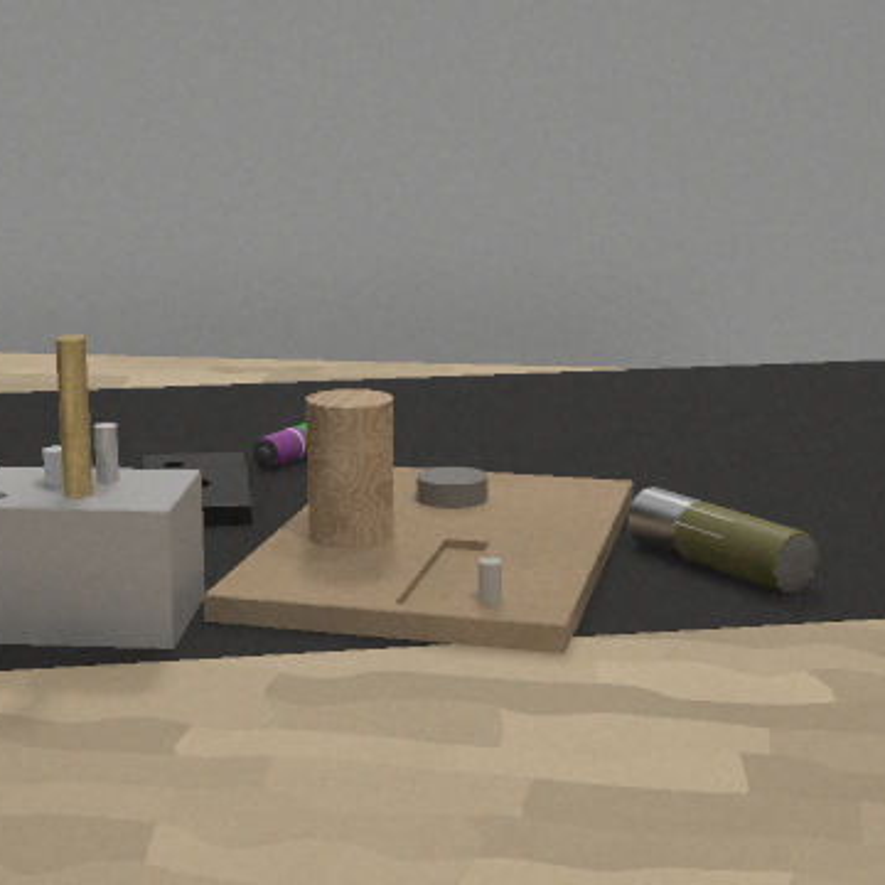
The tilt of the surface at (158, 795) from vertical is 90 deg.
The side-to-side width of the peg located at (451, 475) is 2.7 cm.
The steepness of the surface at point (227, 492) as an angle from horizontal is 1 deg.
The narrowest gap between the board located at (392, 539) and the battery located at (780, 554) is 0.5 cm.
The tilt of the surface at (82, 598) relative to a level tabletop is 90 deg.
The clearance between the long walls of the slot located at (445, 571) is 1.6 cm.
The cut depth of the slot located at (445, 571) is 0.3 cm.
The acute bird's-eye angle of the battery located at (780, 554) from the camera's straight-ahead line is 37 deg.
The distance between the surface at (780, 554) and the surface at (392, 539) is 13.2 cm.
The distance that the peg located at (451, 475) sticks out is 0.9 cm.
